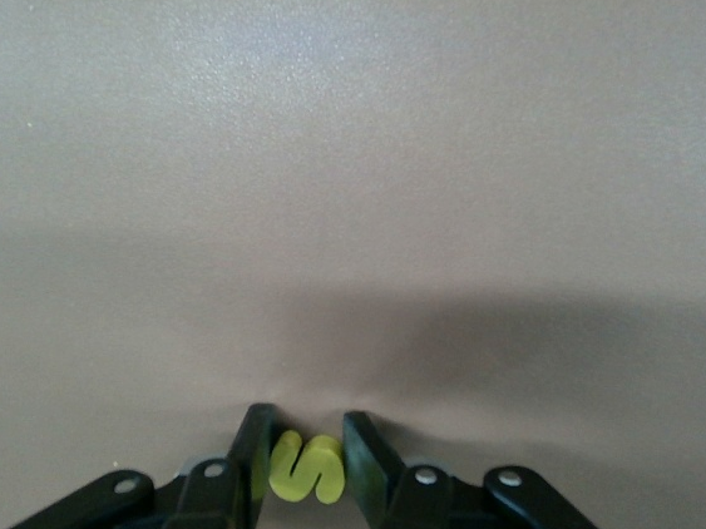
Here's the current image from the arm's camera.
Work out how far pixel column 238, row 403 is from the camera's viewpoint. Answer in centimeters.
15.8 cm
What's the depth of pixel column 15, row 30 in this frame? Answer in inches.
5.8 in
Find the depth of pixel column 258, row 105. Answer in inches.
5.7 in
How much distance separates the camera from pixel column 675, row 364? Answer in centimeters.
14.2 cm
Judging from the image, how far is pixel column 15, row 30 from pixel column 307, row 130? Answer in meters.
0.098 m
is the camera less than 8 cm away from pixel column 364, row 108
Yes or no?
no
